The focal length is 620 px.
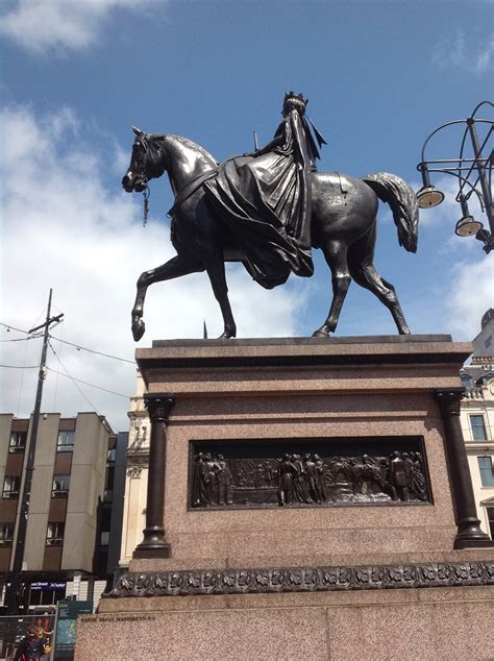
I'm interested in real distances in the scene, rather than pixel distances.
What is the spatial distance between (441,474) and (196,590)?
3.50 m

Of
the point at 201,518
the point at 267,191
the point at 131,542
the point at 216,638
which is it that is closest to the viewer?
the point at 216,638

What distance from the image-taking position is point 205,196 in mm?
9695

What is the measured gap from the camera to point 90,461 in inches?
2405

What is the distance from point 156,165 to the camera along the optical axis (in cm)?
1030

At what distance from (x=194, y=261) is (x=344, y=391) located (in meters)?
3.27

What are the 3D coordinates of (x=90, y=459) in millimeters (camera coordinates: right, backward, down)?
(-15537, -61156, 12749)

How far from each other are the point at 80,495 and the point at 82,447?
470cm

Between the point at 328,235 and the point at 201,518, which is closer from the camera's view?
the point at 201,518

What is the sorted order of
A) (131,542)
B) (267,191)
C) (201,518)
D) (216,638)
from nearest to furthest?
(216,638) < (201,518) < (267,191) < (131,542)

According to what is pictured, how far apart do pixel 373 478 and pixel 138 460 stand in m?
51.0

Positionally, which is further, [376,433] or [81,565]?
[81,565]

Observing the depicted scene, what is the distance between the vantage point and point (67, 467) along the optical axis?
61.1m

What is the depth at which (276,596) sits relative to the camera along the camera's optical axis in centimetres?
696

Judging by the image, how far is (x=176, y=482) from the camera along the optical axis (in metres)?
8.16

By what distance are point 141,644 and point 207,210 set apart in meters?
6.09

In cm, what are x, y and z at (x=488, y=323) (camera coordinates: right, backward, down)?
(2589, -6625, -73)

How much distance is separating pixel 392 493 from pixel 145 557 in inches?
129

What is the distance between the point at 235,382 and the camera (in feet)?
28.2

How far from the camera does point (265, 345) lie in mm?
8727

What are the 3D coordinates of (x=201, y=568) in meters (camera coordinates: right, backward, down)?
(-0.54, -7.38, 2.85)

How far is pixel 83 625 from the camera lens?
6781 millimetres

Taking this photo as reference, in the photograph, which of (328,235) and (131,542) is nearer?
(328,235)
